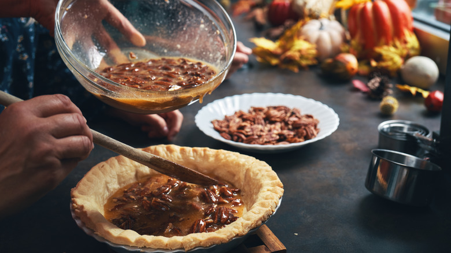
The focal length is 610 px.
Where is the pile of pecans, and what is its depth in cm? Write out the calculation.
Pixel: (268, 125)
Endpoints: (213, 125), (317, 125)
Span in pixels = 317 - 213 = 104 px
Actual span: about 15.9 cm
Depth = focal length * actual span / span in pixels = 610 * 15.9 / 104 = 93.3 cm
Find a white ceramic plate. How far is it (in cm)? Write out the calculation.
Pixel: (265, 101)
Endpoints: (196, 116), (338, 118)
Span in pixels = sqrt((338 - 196)^2 + (118 - 116)^2) = 142 px
Actual span: about 23.1 cm
Depth = focal length * actual span / span in pixels = 610 * 23.1 / 142 = 99.2 cm
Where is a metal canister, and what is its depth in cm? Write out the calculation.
Pixel: (402, 136)
Endpoints: (379, 133), (428, 137)
Span in pixels = sqrt((428 - 379)^2 + (137 - 133)^2) = 49 px
Actual span: about 7.3 cm
Depth = focal length * actual span / span in pixels = 610 * 7.3 / 49 = 90.9 cm
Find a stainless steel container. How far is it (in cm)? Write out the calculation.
Pixel: (402, 177)
Endpoints: (368, 168), (433, 186)
Span in pixels = sqrt((433 - 368)^2 + (186 - 168)^2) = 67 px
Actual span: about 8.5 cm
Depth = focal length * actual span / span in pixels = 610 * 8.5 / 67 = 77.4 cm
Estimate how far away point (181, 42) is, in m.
0.88
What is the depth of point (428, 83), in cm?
114.0
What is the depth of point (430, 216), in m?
0.76
